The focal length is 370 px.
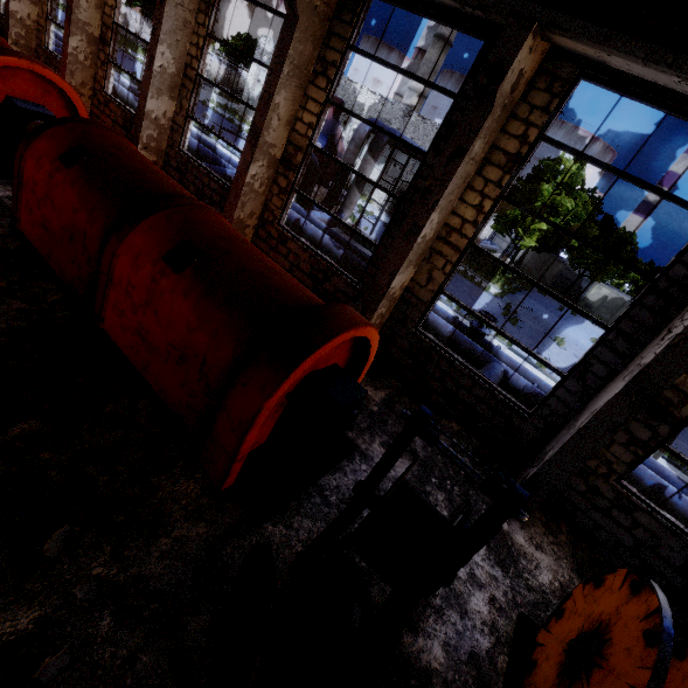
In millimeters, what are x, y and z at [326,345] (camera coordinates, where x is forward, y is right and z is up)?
(4107, -190, -7)

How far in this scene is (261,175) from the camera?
904 centimetres

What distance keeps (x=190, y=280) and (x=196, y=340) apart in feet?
2.57

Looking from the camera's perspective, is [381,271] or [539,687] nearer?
[539,687]

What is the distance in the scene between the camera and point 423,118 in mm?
29769

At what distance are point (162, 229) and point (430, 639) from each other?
6110 millimetres

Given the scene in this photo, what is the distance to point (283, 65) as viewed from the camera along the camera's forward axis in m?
7.67

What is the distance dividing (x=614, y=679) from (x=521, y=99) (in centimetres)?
760

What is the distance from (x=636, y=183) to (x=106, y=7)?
15.7 metres

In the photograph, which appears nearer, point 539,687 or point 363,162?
point 539,687

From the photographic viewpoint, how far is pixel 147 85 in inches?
399

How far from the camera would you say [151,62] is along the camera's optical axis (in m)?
9.90

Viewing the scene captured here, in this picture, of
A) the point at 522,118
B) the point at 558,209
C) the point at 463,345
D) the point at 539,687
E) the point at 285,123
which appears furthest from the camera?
the point at 558,209

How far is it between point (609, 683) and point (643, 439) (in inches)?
166

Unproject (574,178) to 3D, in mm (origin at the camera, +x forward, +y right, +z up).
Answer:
(24643, 15633, 11295)

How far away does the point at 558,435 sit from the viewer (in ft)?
21.9

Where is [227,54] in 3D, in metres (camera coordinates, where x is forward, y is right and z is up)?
(66.12, -20.75, 51.63)

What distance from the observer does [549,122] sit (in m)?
6.00

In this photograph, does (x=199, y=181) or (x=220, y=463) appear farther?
(x=199, y=181)

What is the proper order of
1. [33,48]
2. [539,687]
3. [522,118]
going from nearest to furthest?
[539,687] < [522,118] < [33,48]

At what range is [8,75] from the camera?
305 inches

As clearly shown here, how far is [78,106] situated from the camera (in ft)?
28.4

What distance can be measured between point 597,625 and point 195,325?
537cm
